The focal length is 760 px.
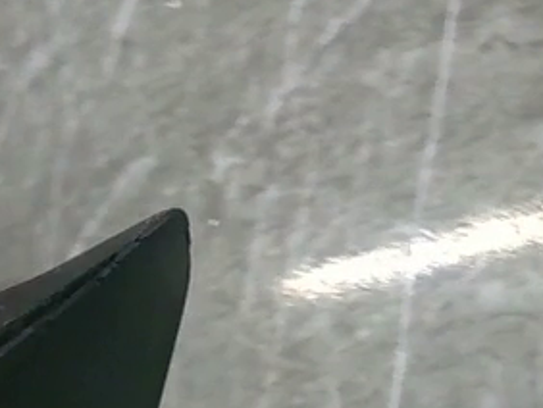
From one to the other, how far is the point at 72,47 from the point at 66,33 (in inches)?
0.56

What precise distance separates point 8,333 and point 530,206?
0.314 meters

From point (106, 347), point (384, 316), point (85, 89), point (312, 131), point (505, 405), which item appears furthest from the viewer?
point (85, 89)

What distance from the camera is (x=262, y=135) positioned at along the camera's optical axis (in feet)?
1.541

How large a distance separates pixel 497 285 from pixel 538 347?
0.036 meters

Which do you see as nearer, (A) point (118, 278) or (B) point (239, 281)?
(A) point (118, 278)

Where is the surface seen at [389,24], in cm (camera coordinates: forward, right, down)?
(42.5, 6.8, -10.3)

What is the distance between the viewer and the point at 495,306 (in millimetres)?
372

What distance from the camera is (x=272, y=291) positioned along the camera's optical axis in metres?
0.453

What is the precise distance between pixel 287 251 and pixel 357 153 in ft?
0.233

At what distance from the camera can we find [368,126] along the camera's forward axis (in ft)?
1.399

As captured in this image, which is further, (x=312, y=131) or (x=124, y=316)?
(x=312, y=131)

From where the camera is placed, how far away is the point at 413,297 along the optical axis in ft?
1.311

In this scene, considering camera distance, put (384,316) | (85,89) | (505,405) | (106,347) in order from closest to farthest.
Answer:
1. (106,347)
2. (505,405)
3. (384,316)
4. (85,89)

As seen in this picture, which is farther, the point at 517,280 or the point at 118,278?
the point at 517,280

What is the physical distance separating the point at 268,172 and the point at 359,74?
0.082 m

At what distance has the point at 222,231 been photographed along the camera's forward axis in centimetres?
48.0

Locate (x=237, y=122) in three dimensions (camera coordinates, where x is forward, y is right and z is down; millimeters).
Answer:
(483, -20, -52)

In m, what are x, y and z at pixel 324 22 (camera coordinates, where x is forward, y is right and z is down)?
(0.452, 0.032, -0.110)

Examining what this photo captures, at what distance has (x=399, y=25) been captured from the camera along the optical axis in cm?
42.1

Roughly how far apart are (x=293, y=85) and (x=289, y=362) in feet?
0.532

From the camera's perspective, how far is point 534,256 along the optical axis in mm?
363

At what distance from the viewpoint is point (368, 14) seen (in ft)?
1.424
